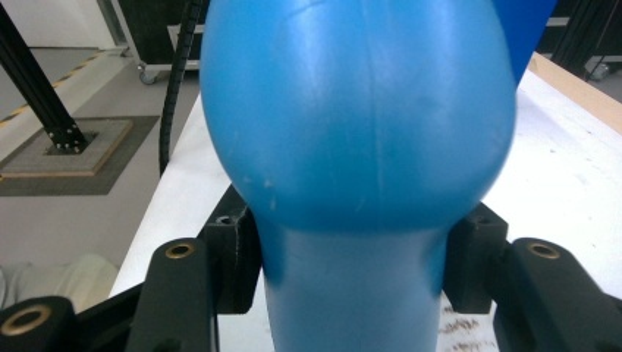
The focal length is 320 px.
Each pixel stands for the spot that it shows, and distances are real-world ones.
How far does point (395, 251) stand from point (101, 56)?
3.081 meters

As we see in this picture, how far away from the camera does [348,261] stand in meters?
0.064

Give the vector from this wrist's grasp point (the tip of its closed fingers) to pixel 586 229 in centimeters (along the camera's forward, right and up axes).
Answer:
(14.5, 21.5, -3.7)

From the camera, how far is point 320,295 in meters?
0.071

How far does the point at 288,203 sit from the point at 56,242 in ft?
4.634

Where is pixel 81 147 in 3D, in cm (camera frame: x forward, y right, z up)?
(150.5, -108.9, 13.4)

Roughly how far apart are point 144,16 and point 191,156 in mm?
1831

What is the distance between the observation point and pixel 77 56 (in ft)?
8.179

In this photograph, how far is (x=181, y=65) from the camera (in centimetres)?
22.3

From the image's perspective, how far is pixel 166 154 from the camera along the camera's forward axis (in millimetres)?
320

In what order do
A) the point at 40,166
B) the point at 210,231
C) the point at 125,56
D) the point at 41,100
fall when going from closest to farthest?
the point at 210,231
the point at 41,100
the point at 40,166
the point at 125,56

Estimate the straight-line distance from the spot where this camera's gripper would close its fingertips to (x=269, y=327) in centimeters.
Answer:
13.7

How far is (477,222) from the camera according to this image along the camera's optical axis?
0.241ft

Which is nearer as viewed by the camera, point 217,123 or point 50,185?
point 217,123

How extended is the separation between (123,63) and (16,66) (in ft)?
4.049

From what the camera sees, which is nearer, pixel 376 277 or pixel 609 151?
pixel 376 277

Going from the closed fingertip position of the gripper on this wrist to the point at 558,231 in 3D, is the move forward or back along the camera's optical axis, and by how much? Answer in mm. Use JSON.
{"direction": "forward", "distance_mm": 144}

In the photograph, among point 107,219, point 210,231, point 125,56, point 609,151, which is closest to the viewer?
point 210,231

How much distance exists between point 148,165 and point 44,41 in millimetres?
2174

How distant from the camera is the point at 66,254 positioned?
3.550 ft

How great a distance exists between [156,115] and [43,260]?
0.941 metres

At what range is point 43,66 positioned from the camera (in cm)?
235.5

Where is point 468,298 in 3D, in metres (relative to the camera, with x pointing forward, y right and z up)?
(0.077, 0.038, -0.030)

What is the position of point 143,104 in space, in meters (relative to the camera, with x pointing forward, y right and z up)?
(1.863, -0.983, 0.415)

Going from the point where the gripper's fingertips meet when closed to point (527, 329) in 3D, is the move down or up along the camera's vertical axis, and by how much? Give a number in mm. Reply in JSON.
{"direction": "down", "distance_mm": 22}

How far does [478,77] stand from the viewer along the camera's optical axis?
0.050 m

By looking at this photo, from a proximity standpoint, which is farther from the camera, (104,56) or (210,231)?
(104,56)
